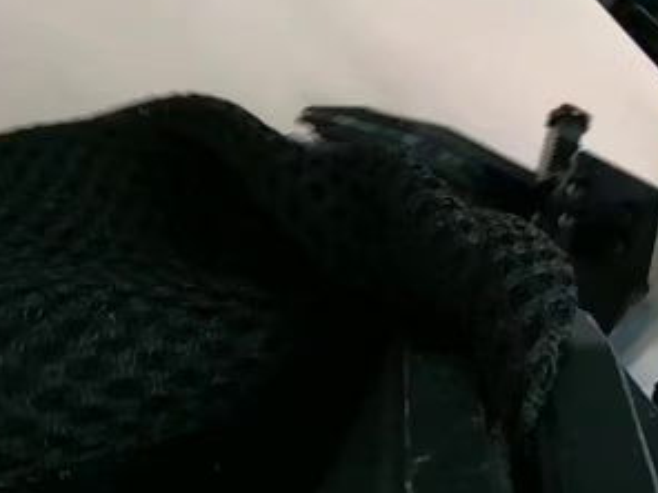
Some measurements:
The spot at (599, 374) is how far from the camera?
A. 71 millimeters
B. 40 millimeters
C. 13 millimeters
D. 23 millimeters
A
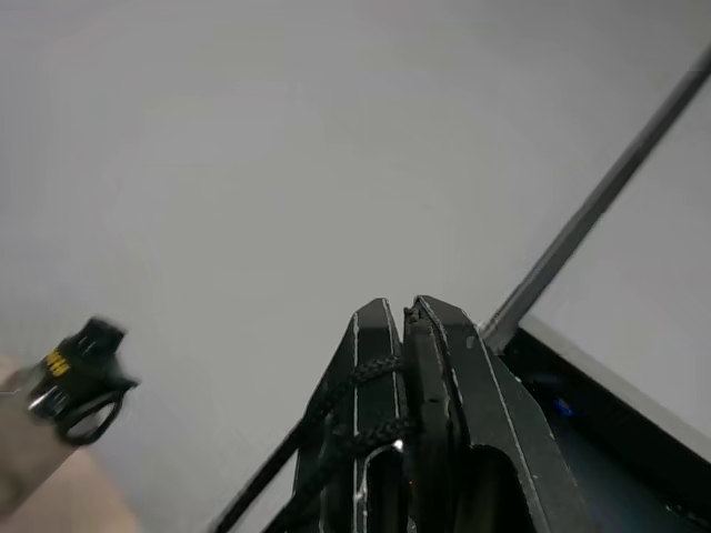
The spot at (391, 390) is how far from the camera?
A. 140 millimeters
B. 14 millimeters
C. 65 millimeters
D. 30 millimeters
C
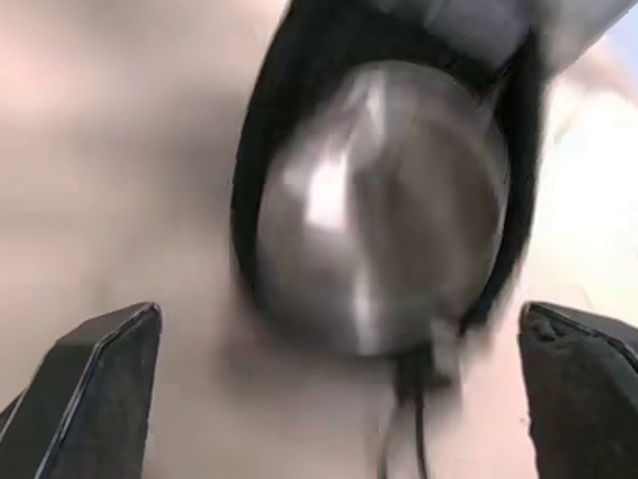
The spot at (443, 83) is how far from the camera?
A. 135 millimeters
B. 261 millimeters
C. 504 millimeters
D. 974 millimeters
A
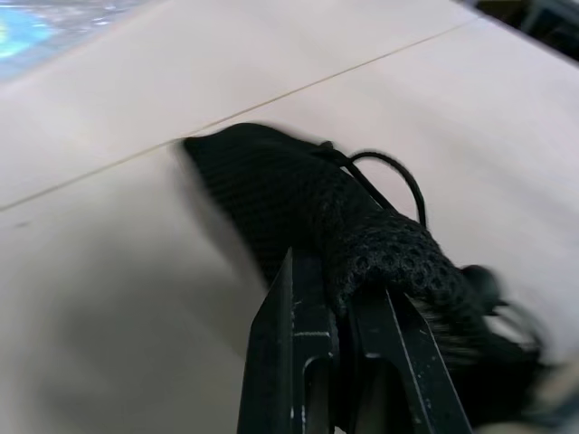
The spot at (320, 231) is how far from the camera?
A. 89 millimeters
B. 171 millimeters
A
